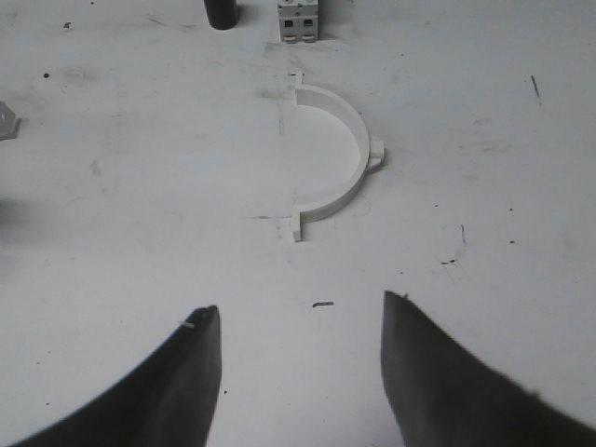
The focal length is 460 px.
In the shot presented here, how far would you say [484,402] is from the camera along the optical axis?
0.229 ft

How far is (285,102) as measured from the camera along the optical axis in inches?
16.06

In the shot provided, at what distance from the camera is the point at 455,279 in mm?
331

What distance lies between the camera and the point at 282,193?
369mm

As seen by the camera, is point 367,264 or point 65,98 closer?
point 367,264

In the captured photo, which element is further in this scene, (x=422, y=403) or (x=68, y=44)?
(x=68, y=44)

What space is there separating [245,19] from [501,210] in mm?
297

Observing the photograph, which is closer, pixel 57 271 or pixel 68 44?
pixel 57 271

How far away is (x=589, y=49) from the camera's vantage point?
41.9 centimetres

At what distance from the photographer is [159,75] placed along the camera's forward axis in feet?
1.40

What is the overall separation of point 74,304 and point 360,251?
21.3 centimetres

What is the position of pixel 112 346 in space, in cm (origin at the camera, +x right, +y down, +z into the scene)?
(-12.7, 9.3, 32.1)

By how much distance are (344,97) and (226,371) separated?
0.813ft

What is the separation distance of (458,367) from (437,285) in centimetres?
26.1

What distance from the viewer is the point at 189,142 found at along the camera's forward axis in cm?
39.4

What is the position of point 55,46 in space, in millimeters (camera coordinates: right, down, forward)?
(-232, -161, 448)

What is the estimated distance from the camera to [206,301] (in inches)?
13.09

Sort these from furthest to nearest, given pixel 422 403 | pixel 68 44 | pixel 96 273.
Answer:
1. pixel 68 44
2. pixel 96 273
3. pixel 422 403

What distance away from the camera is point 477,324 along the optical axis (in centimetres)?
31.7

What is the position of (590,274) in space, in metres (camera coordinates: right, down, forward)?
(0.210, 0.044, 0.329)

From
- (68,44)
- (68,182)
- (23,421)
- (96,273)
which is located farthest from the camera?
(68,44)

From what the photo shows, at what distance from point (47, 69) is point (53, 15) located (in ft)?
0.24

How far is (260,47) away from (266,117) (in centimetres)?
8.2
